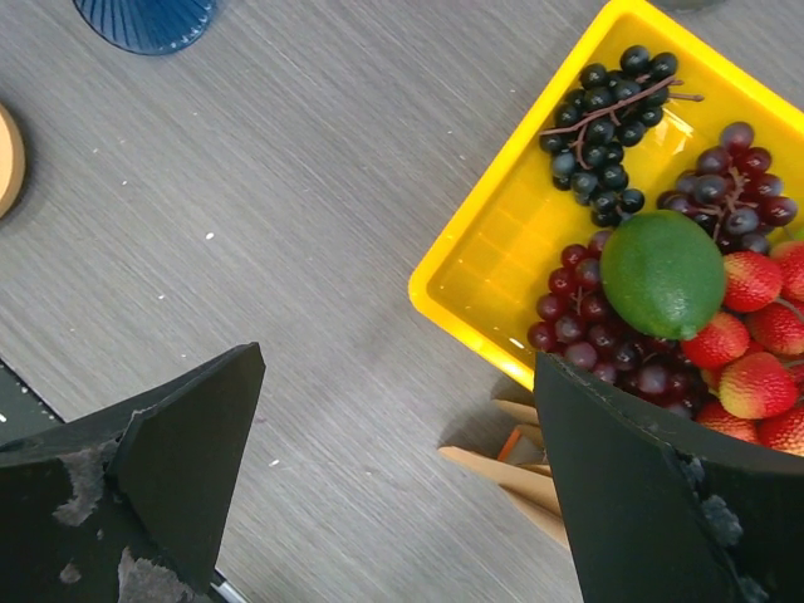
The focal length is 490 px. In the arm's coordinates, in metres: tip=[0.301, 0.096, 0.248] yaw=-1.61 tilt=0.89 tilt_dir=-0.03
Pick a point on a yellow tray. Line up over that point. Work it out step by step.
Yellow tray: pixel (479, 283)
Going straight down, the gripper lands at: (405, 328)
Error right in the picture ≈ 0.057 m
Error up in the picture ≈ 0.034 m
Picture right, in the arm's axes = (cos(yaw), sin(yaw)) = (cos(-1.61), sin(-1.61)) = (-0.039, -0.999)
Picture up, in the arm's axes = (-sin(yaw), cos(yaw)) = (0.999, -0.039)
Move = error right × picture right + error up × picture up = 0.057 × (-0.039, -0.999) + 0.034 × (0.999, -0.039) = (0.032, -0.058) m
New position = tip + move = (0.301, 0.096) + (0.032, -0.058) = (0.333, 0.038) m
Length of the move = √(0.032² + (-0.058)²) = 0.066 m
Lined up to begin with (within 0.02 m)? 0.066 ≥ 0.02, so no
